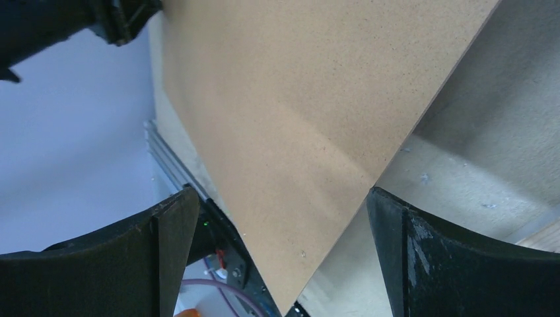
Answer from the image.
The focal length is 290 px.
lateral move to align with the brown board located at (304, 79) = Right: 1.5 centimeters.
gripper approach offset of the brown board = 8.9 centimeters.
